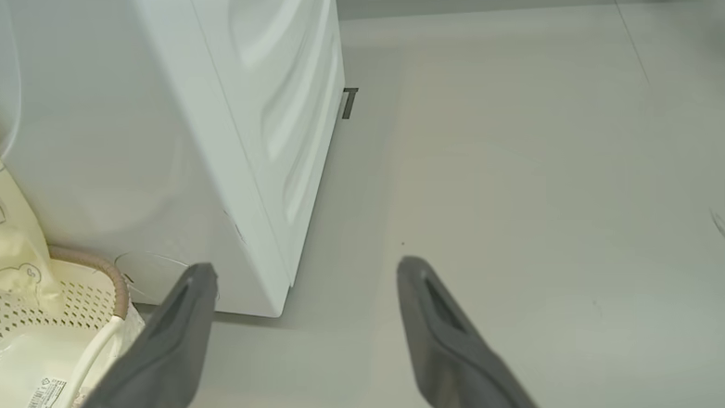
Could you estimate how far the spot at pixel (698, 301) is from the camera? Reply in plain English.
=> The range from the camera to the spot at pixel (698, 301) is 49.7 centimeters.
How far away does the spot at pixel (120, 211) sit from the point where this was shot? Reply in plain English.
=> The depth of the spot at pixel (120, 211) is 36.0 centimeters.
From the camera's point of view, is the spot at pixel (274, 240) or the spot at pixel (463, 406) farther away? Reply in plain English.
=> Of the spot at pixel (463, 406) and the spot at pixel (274, 240), the camera is farther from the spot at pixel (274, 240).
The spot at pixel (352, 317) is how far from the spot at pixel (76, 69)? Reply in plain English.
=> The real-world distance between the spot at pixel (76, 69) and the spot at pixel (352, 317) is approximately 36.4 centimeters.
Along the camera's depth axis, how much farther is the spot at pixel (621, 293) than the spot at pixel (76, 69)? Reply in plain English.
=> Depth-wise, the spot at pixel (621, 293) exceeds the spot at pixel (76, 69) by 25.9 centimeters.
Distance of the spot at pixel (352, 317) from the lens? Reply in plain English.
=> From the viewpoint of this photo, the spot at pixel (352, 317) is 50.5 centimeters away.
